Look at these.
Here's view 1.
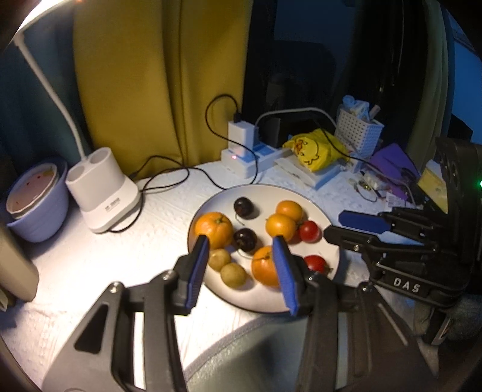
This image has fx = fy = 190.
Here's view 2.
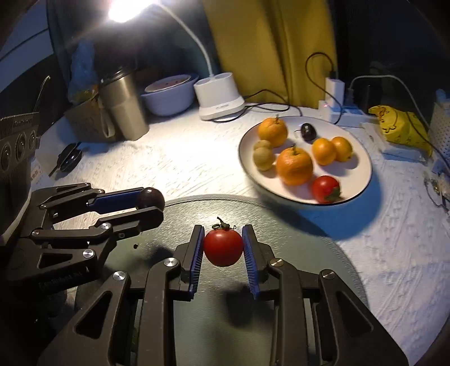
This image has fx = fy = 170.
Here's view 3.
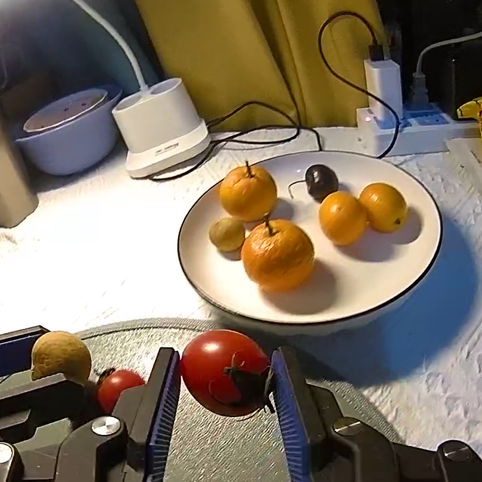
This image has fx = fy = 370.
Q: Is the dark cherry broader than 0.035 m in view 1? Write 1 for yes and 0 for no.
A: 0
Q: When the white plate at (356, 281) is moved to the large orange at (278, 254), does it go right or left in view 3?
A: Left.
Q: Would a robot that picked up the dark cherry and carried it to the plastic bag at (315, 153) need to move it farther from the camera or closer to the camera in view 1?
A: Farther.
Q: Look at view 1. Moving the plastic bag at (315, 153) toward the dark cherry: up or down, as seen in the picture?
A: Down.
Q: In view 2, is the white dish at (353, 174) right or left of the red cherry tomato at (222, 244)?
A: Right.
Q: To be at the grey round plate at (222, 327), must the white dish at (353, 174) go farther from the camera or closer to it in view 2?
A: Closer.
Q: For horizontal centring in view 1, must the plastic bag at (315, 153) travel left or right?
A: Left.
